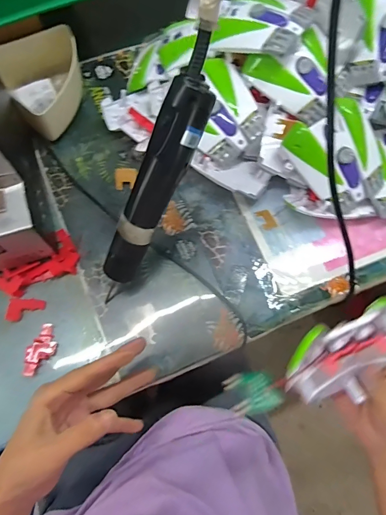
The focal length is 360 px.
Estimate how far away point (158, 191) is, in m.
0.319
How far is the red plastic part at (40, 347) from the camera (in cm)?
37.8
